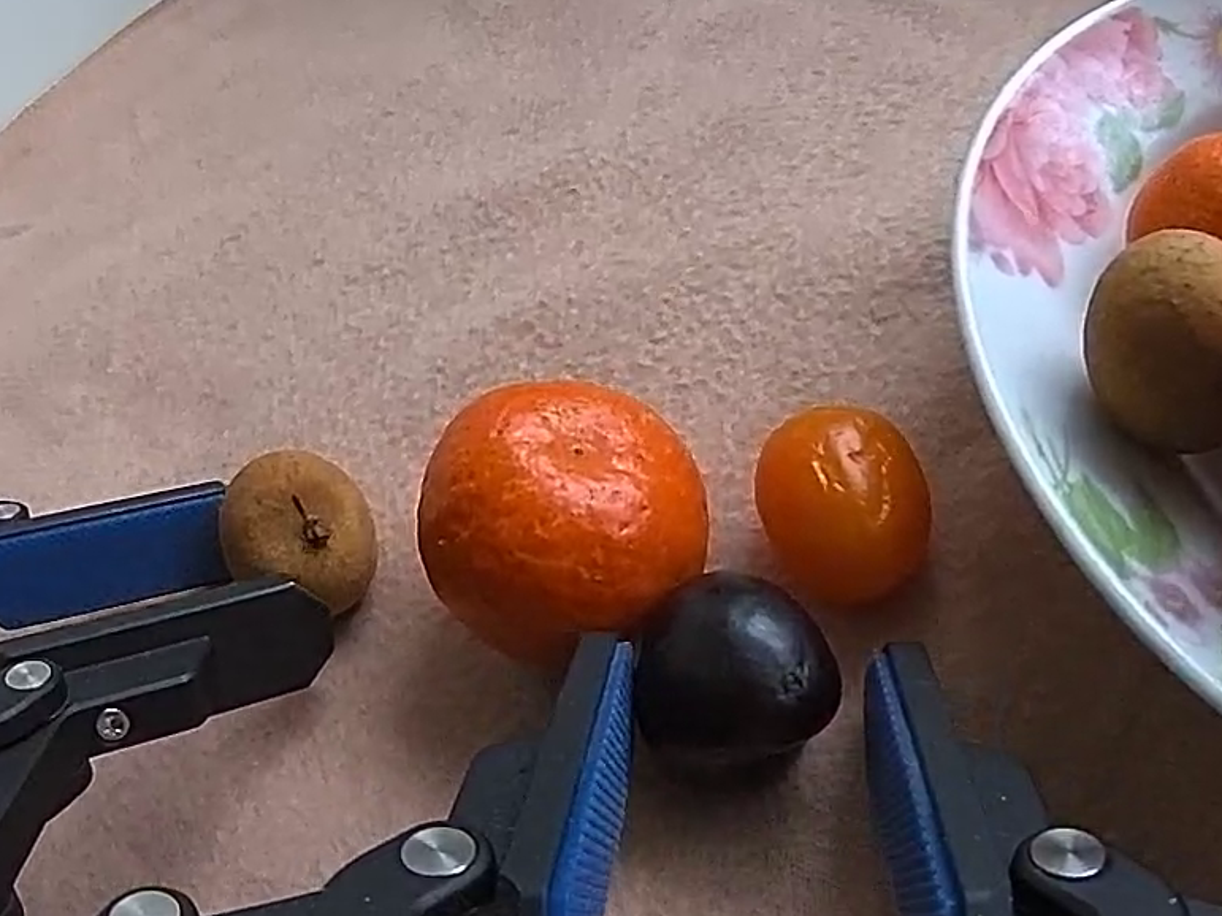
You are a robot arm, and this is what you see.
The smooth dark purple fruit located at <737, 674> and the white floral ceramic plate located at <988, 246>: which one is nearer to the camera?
the smooth dark purple fruit
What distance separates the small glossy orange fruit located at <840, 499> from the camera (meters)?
0.126 meters
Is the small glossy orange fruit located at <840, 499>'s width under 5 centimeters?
yes
